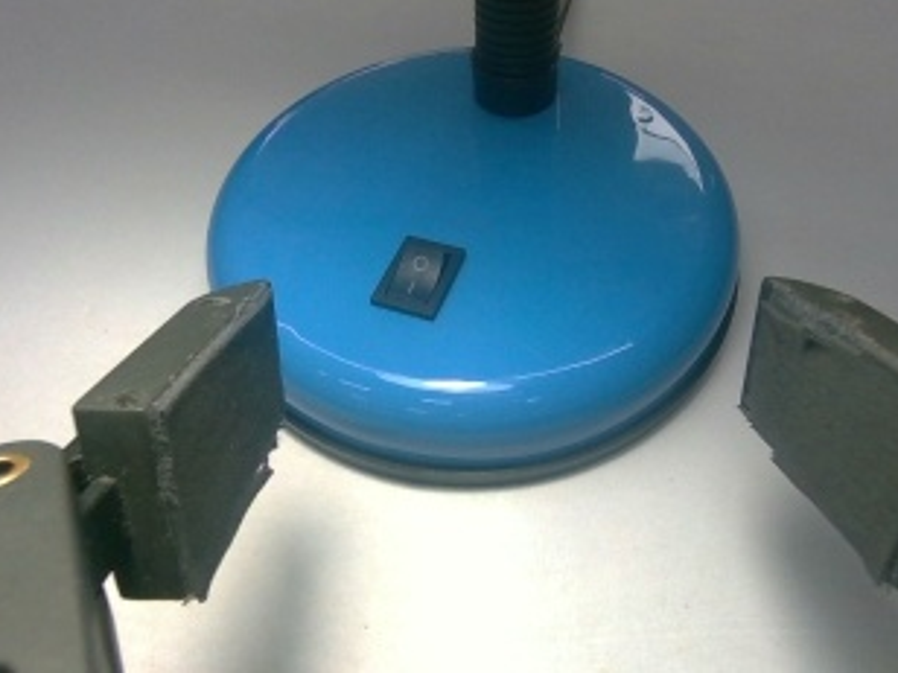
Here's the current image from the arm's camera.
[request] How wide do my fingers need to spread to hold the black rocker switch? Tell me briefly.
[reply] 1.4 cm or so.
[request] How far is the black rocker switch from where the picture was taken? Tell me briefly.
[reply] Somewhere near 14.3 cm.
